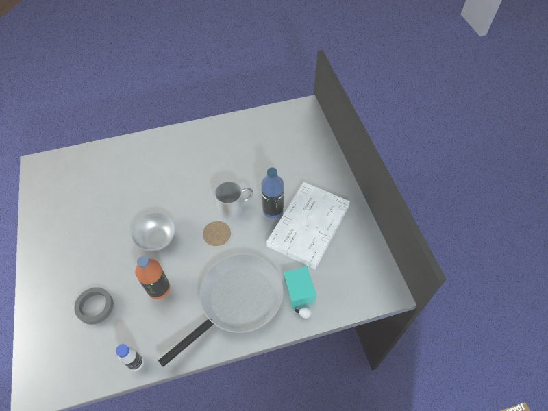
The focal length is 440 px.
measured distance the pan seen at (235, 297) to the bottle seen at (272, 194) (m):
0.3
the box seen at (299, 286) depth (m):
1.3
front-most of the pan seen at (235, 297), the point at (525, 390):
pan seen at (235, 297)
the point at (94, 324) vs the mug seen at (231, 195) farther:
mug seen at (231, 195)
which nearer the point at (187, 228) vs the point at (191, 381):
point at (187, 228)
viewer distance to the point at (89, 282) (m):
1.3
